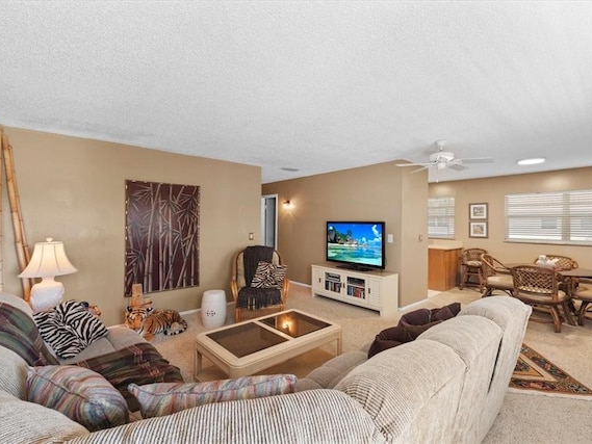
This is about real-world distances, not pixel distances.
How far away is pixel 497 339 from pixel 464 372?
0.44 m

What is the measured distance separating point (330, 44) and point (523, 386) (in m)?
3.01

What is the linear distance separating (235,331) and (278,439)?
2075mm

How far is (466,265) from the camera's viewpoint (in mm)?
5478

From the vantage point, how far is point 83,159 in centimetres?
337

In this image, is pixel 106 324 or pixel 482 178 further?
pixel 482 178

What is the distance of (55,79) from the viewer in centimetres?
202

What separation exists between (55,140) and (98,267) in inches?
59.5

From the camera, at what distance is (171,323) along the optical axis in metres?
3.47

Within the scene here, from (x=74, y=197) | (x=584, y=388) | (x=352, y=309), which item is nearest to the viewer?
(x=584, y=388)

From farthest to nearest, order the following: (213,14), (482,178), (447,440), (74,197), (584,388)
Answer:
1. (482,178)
2. (74,197)
3. (584,388)
4. (213,14)
5. (447,440)

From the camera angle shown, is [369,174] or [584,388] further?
[369,174]

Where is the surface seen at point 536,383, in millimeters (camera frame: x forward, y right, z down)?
(2321, 2054, 1375)

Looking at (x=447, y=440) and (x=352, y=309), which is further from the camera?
(x=352, y=309)

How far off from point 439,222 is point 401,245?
2.84 meters

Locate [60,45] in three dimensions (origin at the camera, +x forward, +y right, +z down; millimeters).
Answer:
(1632, -1327, -1002)

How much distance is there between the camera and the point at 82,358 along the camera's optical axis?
1.97 m

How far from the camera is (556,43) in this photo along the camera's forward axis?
1497 mm

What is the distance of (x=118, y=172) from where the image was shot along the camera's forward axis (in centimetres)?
358

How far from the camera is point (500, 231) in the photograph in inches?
216

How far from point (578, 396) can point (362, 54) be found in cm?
303

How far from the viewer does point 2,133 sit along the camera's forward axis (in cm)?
294

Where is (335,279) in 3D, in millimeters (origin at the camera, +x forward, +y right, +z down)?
(4679, 673, 960)
